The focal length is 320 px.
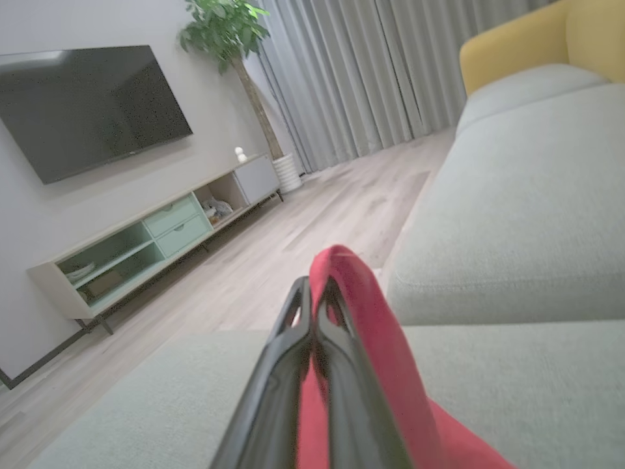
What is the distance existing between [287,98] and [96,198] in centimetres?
246.2

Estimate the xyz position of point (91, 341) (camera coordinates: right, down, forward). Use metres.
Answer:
(-1.293, 0.621, 1.800)

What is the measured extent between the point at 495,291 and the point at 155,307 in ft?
6.254

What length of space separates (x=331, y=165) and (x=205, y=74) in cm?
164.5

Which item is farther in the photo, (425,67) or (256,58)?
(256,58)

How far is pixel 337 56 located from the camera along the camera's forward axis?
340.4 centimetres

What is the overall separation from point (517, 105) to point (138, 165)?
7.741ft

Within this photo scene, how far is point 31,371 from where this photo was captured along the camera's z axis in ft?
5.435

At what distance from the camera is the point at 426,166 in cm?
228.7

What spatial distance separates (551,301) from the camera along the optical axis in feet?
1.222

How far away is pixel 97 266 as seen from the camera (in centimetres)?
187.5

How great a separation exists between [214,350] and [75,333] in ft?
6.406

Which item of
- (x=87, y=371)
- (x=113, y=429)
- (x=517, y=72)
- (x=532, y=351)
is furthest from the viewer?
(x=517, y=72)

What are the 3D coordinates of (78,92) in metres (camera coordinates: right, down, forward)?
(-1.495, -0.910, 2.069)

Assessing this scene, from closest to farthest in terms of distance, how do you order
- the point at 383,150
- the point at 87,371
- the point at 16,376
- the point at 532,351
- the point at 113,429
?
the point at 532,351
the point at 113,429
the point at 87,371
the point at 16,376
the point at 383,150

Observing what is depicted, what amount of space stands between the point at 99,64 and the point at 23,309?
166.6cm

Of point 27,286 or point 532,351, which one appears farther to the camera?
point 27,286

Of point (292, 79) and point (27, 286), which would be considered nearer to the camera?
point (27, 286)

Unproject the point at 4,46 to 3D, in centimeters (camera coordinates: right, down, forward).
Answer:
(-179.3, -110.0, 184.5)

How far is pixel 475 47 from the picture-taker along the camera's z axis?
2.255 meters

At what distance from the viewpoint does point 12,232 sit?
172.1 centimetres

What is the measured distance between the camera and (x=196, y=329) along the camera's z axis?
4.555ft

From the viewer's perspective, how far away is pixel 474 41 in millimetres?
2269
